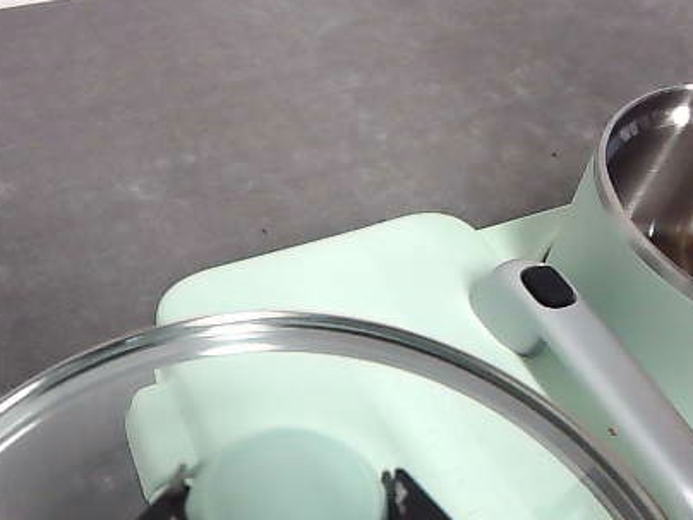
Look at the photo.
Input: Depth reading at the worktop at (158, 127)?
1) 21.2 inches
2) 38.7 inches
Output: 1) 21.2 inches
Input: Compute the norm of the vector from the lid at (55, 471) to the worktop at (158, 127).
1) 3.4 inches
2) 7.5 inches
3) 35.1 inches
4) 16.2 inches
Output: 4) 16.2 inches
Input: Estimate the distance that separates the spot at pixel (590, 199) and the spot at pixel (407, 460).
1) 4.8 inches
2) 14.1 inches
3) 8.2 inches
Output: 3) 8.2 inches
Input: If I'm looking through this camera, how far away is the spot at pixel (38, 50)?
1) 13.3 inches
2) 22.7 inches
3) 4.5 inches
4) 7.7 inches
Output: 2) 22.7 inches
Input: depth from camera for the lid at (55, 471)
1) 13.3 inches
2) 6.2 inches
3) 2.9 inches
Output: 2) 6.2 inches
Input: Of the spot at pixel (688, 397) and the spot at pixel (407, 460), which has the smaller depth?
1) the spot at pixel (688, 397)
2) the spot at pixel (407, 460)
Output: 2) the spot at pixel (407, 460)
Input: Figure out whether the spot at pixel (462, 229) or the spot at pixel (385, 196) is nearer the camera.
1) the spot at pixel (462, 229)
2) the spot at pixel (385, 196)
Output: 1) the spot at pixel (462, 229)
Input: From the camera, how far is the spot at pixel (590, 199)?
1) 25.9 inches
2) 13.7 inches
Output: 2) 13.7 inches
